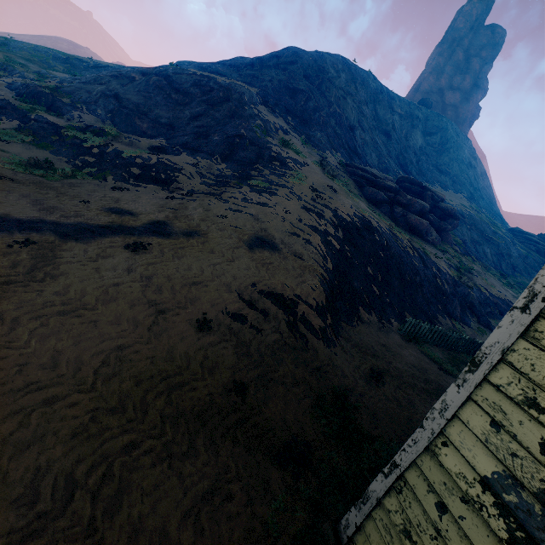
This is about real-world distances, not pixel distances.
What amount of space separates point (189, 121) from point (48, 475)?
25.8m

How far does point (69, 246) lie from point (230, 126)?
18520mm

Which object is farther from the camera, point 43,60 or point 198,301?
point 43,60

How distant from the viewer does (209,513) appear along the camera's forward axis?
375cm

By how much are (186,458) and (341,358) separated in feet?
18.8

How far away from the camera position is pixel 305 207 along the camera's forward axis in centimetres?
1531

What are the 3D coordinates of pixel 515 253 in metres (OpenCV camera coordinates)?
(37.00, -2.92, 41.47)

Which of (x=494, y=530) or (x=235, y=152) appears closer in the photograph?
(x=494, y=530)

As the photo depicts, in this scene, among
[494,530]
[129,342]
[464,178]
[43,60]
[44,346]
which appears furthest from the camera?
[464,178]

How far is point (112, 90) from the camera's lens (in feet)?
79.1

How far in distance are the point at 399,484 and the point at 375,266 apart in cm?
1392

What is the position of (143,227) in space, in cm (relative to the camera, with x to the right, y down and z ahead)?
(-467, -162, 987)

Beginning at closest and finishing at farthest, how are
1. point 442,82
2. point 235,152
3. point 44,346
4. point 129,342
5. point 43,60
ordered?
point 44,346 → point 129,342 → point 235,152 → point 43,60 → point 442,82

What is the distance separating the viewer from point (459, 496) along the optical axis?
2254 mm

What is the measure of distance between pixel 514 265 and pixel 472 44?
6158 cm

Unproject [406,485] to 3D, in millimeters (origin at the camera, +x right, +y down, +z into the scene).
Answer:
(1304, 2075, 2650)

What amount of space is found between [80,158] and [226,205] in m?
9.95

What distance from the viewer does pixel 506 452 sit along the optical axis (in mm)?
2059

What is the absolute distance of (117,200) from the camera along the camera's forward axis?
39.5ft

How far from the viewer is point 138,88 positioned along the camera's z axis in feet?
80.6

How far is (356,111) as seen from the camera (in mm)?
38062

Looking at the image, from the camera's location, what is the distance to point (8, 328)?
4.83 metres

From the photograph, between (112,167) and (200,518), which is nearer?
(200,518)
